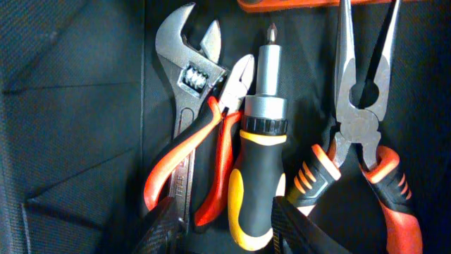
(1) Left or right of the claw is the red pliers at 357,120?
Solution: Right
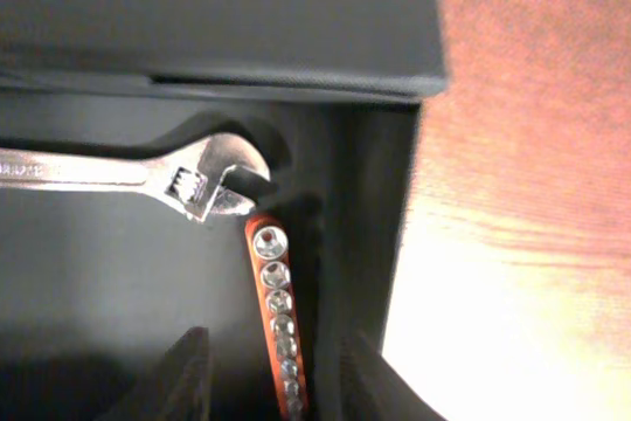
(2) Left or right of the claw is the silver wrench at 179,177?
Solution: Left
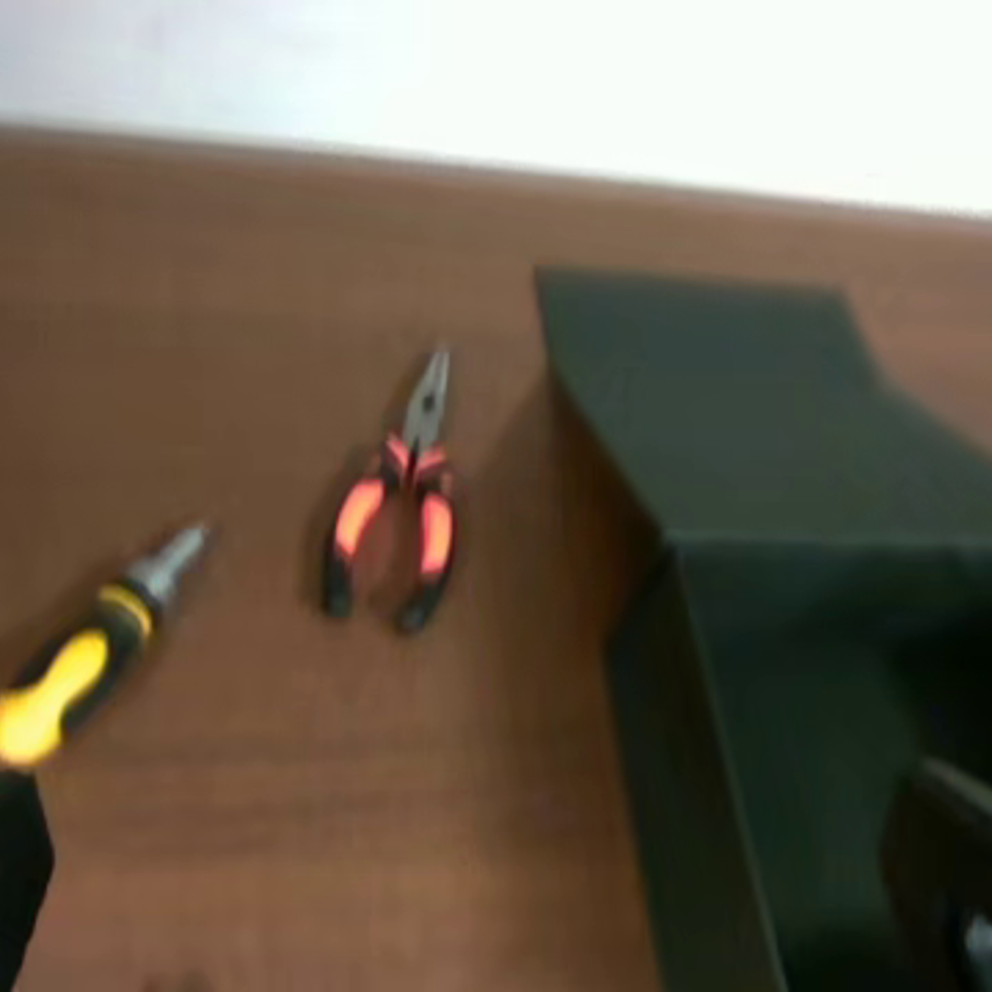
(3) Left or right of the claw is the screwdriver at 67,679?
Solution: Left
